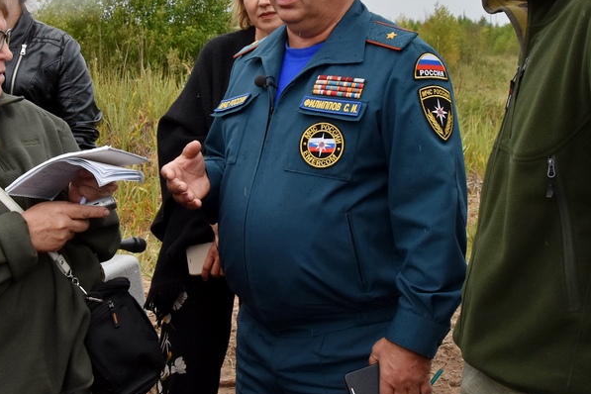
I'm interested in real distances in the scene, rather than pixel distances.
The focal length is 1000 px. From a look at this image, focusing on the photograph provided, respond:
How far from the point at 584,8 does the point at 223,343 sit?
207cm

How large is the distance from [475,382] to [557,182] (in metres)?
0.57

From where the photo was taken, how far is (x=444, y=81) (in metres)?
2.89

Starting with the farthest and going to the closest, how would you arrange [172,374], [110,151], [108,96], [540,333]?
[108,96] > [172,374] > [110,151] > [540,333]

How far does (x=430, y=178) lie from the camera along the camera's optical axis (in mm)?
2717

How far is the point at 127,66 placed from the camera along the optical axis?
11.1 meters

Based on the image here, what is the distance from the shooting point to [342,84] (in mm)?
2864

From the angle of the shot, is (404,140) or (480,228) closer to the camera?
(480,228)

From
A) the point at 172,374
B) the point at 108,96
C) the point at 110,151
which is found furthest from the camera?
the point at 108,96

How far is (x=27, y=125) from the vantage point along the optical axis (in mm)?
2874

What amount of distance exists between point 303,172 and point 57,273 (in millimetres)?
712

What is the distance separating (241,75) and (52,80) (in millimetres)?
1422

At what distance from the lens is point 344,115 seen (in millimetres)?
2802

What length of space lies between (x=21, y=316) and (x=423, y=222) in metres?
1.07

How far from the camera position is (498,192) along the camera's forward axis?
2146 mm

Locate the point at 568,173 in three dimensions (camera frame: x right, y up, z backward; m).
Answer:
(0.53, 0.04, -1.91)

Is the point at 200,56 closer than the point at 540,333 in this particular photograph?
No

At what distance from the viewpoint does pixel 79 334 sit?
277cm

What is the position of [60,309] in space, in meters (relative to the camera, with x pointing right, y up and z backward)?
(-0.61, -0.29, -2.72)

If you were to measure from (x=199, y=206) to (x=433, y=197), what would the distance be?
708mm

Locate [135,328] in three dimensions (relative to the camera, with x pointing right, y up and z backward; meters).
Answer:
(-0.44, -0.36, -2.85)

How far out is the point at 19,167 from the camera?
9.04ft
